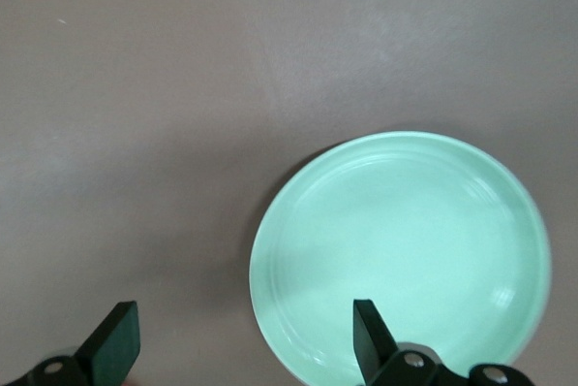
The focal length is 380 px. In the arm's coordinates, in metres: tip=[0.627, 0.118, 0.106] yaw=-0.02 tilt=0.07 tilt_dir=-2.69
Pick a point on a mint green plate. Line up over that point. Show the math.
Mint green plate: at (410, 222)
Going straight down, the gripper lands at: (261, 242)
Gap right in the image ≈ 0.105 m
Gap up in the image ≈ 0.007 m
Image right, in the arm's axes = (cos(yaw), sin(yaw)) = (cos(-0.02), sin(-0.02)) = (1.000, -0.020)
Image up, in the arm's axes = (-sin(yaw), cos(yaw)) = (0.020, 1.000)
Move = gap right · image right + gap up · image up = 0.105 · (1.000, -0.020) + 0.007 · (0.020, 1.000) = (0.105, 0.005) m
New position = tip + move = (0.627, 0.118) + (0.105, 0.005) = (0.732, 0.123) m
Distance to move = √(0.105² + 0.005²) = 0.105 m
Lined up before moving (within 0.02 m)? 0.105 ≥ 0.02, so no
